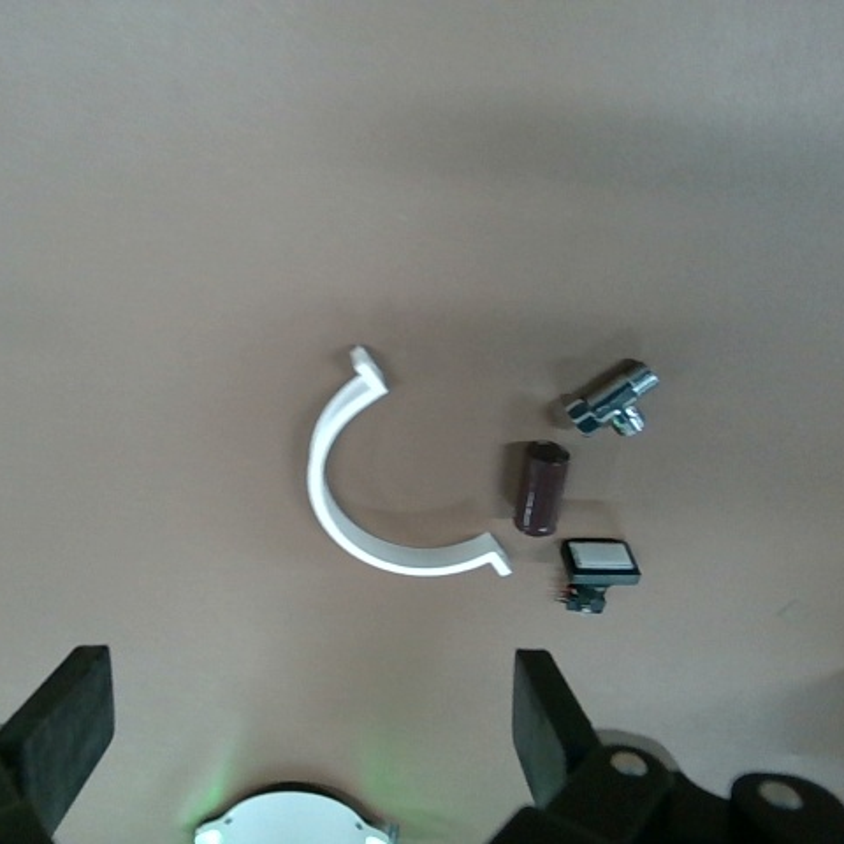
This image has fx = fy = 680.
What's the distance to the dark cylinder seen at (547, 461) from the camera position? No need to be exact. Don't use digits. Forty-five centimetres
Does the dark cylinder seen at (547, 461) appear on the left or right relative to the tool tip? Right
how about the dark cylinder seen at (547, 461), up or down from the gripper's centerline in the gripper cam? Up
